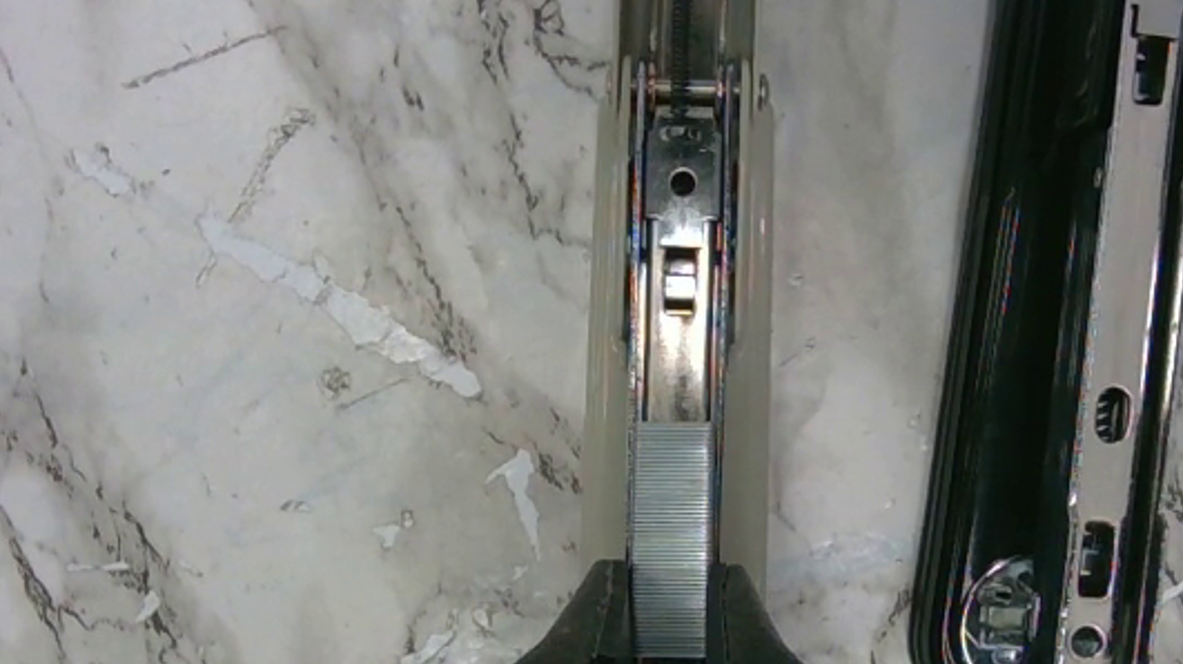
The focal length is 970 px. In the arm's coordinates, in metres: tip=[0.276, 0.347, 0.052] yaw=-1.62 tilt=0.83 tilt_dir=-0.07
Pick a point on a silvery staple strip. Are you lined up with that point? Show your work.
Silvery staple strip: at (671, 520)
Going straight down, the gripper lands at: (682, 549)
Offset right in the image: about -0.001 m
Offset up in the image: about 0.010 m
Image right, in the arm's axes = (cos(yaw), sin(yaw)) = (cos(-1.62), sin(-1.62)) = (-0.049, -0.999)
Image up, in the arm's axes = (-sin(yaw), cos(yaw)) = (0.999, -0.049)
Move = offset right * image right + offset up * image up = -0.001 * (-0.049, -0.999) + 0.010 * (0.999, -0.049) = (0.010, 0.001) m
Target = tip + move = (0.276, 0.347) + (0.010, 0.001) = (0.286, 0.348) m
Length of the move = sqrt(0.010^2 + 0.001^2) = 0.010 m
Lined up (within 0.02 m)? 0.010 < 0.02, so yes
